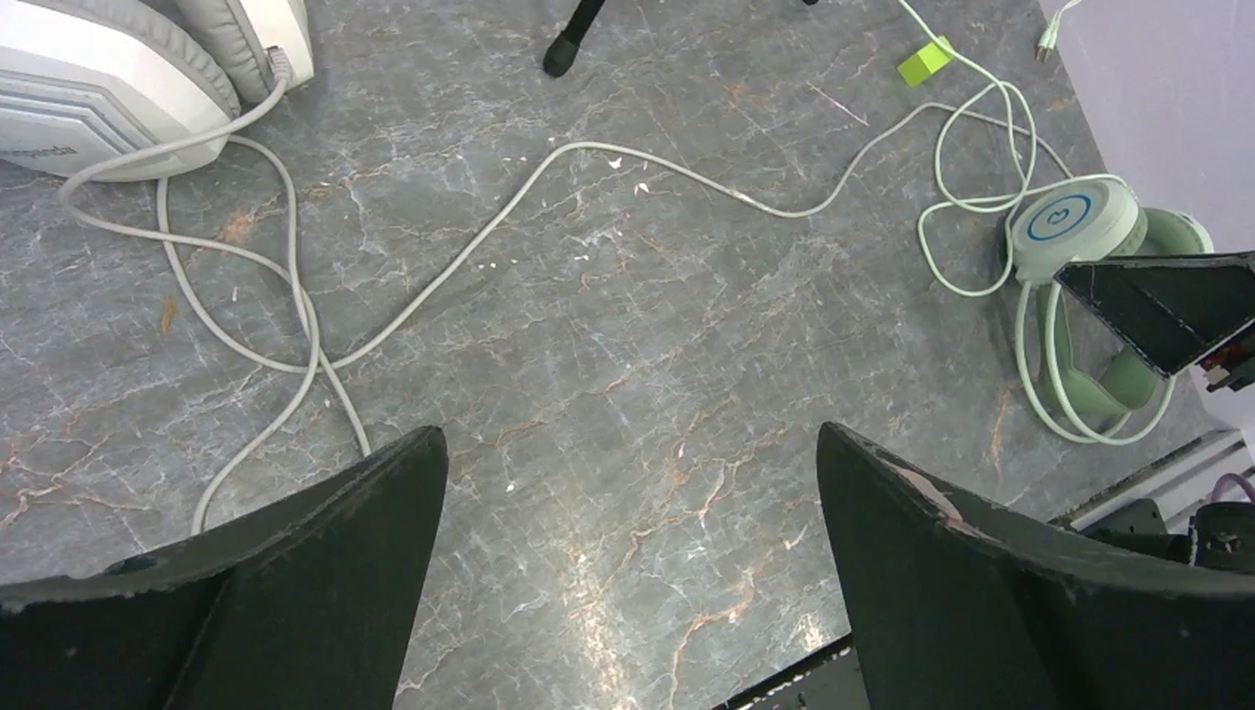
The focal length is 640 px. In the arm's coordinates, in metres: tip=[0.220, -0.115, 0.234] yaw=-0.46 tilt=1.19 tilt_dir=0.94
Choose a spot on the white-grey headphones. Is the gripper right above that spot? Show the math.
White-grey headphones: at (104, 76)
Going straight down, the gripper lands at: (471, 495)
Offset right in the image ~ -0.164 m
Offset up in the image ~ 0.151 m
Image right, in the arm's axes = (cos(yaw), sin(yaw)) = (cos(-0.46), sin(-0.46)) = (0.896, -0.444)
Image up, in the arm's axes = (-sin(yaw), cos(yaw)) = (0.444, 0.896)
Move = offset right * image right + offset up * image up = -0.164 * (0.896, -0.444) + 0.151 * (0.444, 0.896) = (-0.080, 0.208) m
New position = tip + move = (0.220, -0.115) + (-0.080, 0.208) = (0.140, 0.093) m
Distance to move = sqrt((-0.080)**2 + 0.208**2) = 0.223 m
Lined up (within 0.02 m)? 0.223 >= 0.02, so no
